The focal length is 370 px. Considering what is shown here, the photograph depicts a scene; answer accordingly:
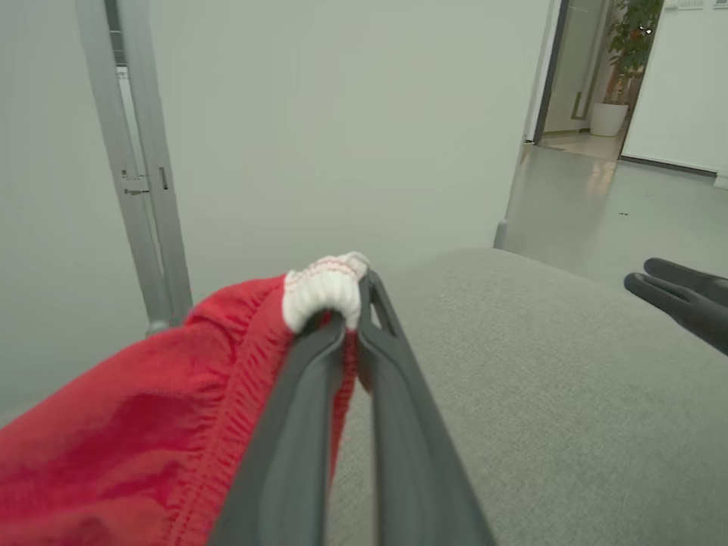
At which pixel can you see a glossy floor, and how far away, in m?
(650, 212), 2.706 m

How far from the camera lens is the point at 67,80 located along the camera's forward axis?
16.45 inches

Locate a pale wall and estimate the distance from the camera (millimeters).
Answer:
(346,114), 692 millimeters

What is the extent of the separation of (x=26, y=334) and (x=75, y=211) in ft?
0.65

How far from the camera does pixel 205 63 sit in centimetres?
51.0

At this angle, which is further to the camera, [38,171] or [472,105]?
[472,105]

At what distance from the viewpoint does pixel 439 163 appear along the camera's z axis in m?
0.91

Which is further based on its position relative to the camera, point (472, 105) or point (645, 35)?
point (645, 35)

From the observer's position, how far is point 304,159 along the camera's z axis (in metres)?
0.67

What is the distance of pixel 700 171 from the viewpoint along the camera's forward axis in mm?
3410

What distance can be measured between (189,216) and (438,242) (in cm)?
65.8

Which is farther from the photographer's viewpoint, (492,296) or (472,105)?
(472,105)

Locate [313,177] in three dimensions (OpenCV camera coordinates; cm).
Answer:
(-9.6, -18.5, 70.0)

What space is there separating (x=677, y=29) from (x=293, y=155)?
436.2 cm

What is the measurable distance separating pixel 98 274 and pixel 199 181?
20.8 centimetres

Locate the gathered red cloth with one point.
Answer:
[119, 425]

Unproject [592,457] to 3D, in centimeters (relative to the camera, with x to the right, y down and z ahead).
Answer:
(17.6, 14.3, 29.5)

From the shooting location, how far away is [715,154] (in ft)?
10.77

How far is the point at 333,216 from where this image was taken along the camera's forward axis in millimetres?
766

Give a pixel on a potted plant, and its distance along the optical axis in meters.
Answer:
[623, 45], 3.552 meters

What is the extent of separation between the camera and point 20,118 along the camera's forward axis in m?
0.40
